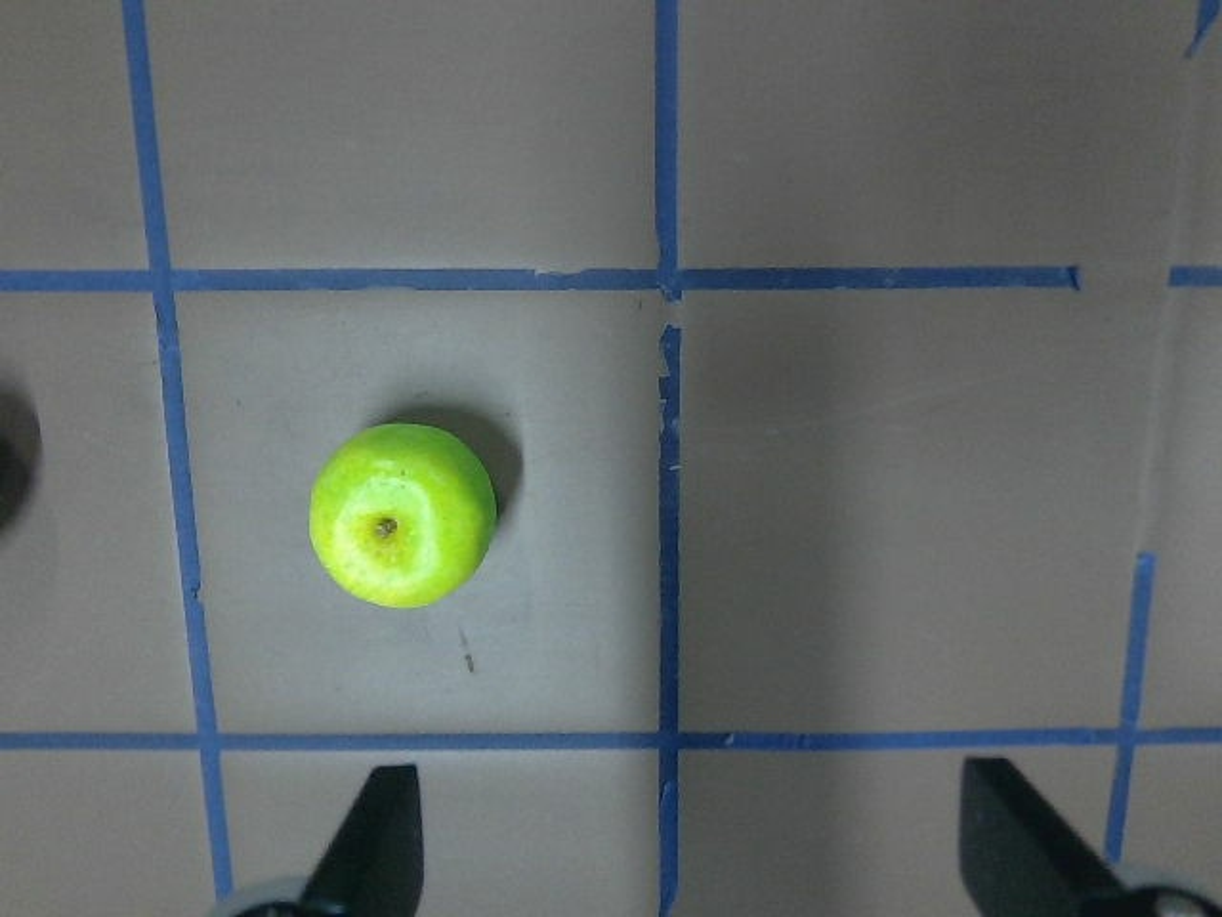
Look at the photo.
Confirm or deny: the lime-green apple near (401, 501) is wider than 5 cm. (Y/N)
Y
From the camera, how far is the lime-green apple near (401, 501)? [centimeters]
37.5 cm
